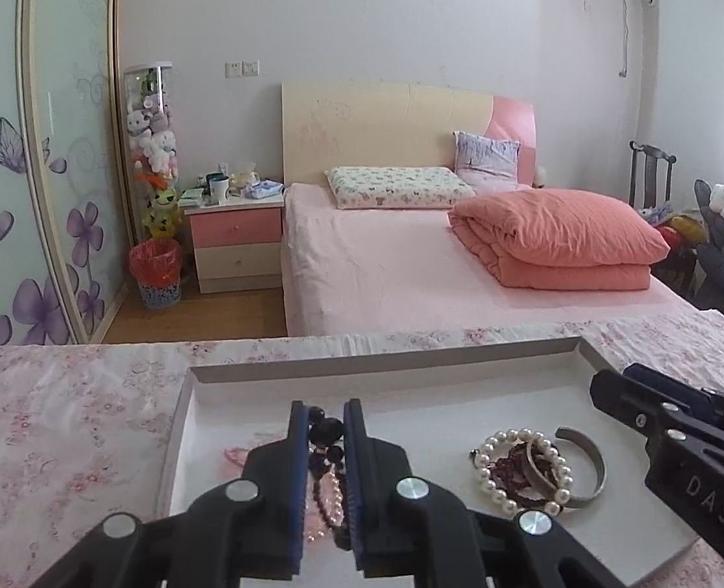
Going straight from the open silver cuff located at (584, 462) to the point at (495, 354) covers 11.1 cm.
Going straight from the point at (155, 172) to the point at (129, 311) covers 68.7 cm.
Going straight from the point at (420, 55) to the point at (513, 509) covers 220.7 cm.
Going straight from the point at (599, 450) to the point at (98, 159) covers 199.8 cm.
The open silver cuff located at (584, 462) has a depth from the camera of 22.7 cm.
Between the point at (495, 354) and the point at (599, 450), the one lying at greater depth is the point at (495, 354).
